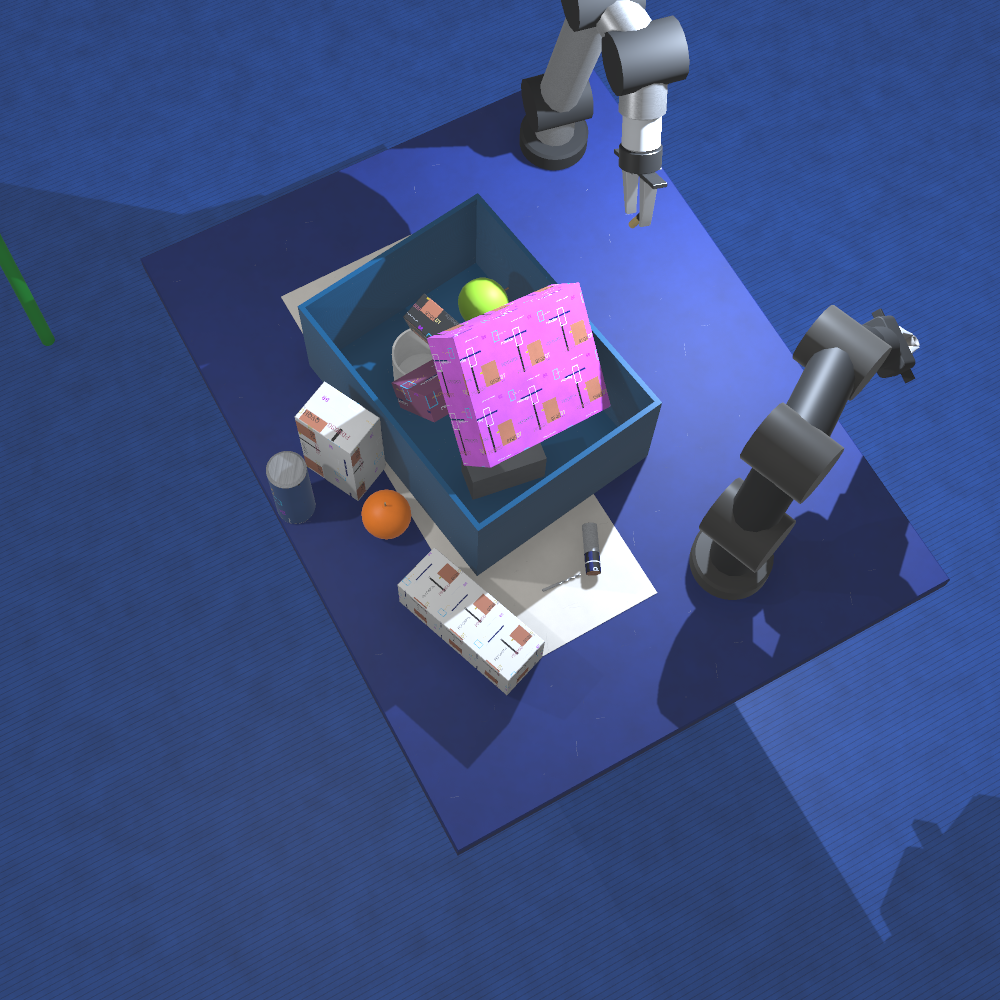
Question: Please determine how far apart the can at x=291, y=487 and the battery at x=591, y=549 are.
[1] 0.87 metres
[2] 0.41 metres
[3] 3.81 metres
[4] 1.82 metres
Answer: [2]

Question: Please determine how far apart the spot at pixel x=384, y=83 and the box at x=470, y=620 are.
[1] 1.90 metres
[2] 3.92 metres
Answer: [1]

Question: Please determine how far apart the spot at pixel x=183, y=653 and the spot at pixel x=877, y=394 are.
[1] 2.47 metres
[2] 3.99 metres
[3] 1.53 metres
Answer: [3]

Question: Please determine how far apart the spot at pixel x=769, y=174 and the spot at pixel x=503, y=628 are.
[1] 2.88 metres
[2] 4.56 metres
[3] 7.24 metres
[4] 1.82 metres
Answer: [4]

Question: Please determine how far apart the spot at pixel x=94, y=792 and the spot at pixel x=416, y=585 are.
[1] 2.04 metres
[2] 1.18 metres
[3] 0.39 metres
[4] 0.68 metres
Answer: [2]

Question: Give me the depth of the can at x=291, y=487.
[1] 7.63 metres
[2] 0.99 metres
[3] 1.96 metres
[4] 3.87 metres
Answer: [3]

